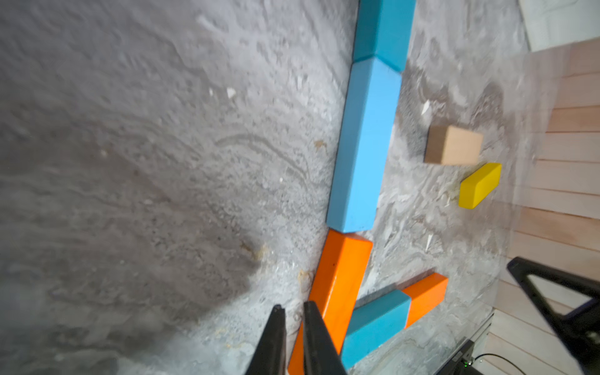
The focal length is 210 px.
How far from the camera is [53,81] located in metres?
0.056

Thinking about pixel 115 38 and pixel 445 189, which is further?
pixel 445 189

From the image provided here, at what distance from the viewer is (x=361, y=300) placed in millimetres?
167

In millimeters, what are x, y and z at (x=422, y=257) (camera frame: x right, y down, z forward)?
(134, 64, 221)

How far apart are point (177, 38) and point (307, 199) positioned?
0.271 ft

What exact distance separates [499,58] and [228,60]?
0.317 metres

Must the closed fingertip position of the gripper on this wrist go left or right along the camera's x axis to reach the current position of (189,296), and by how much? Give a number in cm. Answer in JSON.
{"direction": "left", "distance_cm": 4.4}

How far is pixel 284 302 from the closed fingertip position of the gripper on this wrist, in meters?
0.027

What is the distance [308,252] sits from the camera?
0.406ft

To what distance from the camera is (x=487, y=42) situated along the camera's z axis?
0.212 m

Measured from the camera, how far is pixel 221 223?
90 millimetres

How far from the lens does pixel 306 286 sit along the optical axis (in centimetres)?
12.8

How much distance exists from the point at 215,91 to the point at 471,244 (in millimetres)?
402

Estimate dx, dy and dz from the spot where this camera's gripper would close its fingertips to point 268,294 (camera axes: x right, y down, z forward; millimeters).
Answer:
(-14, 1, 17)

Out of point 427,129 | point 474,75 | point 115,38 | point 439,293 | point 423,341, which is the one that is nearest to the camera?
point 115,38

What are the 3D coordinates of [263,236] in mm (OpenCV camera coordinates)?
(-15, 20, 103)

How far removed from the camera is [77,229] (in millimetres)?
64

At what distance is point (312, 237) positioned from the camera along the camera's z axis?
0.123m

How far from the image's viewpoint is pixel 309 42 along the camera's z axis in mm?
97

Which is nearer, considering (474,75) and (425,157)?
(425,157)

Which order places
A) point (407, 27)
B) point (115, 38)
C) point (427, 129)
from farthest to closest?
point (427, 129) → point (407, 27) → point (115, 38)

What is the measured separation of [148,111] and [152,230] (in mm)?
39

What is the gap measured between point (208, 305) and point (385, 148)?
12.0 cm

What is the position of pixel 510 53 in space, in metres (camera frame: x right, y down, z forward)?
(0.264, -0.159, 0.256)

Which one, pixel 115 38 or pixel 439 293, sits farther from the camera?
pixel 439 293

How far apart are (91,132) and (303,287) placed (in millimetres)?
116

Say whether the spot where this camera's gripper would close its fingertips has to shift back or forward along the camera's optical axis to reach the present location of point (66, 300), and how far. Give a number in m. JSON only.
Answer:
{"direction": "back", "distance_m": 0.029}
